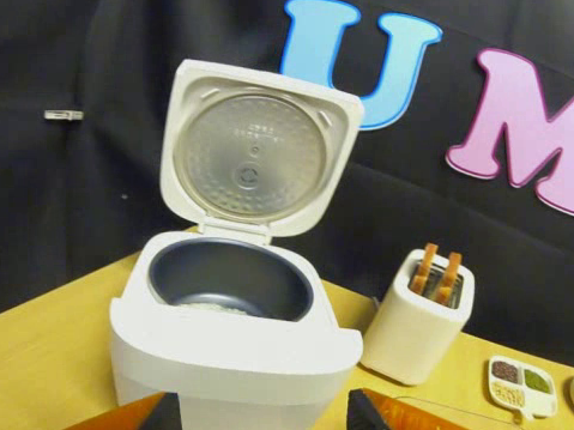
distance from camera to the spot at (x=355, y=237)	79 cm
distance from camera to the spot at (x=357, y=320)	67 cm
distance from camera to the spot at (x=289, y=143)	48 cm
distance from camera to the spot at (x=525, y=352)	71 cm
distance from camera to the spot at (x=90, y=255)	96 cm
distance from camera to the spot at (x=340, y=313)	68 cm
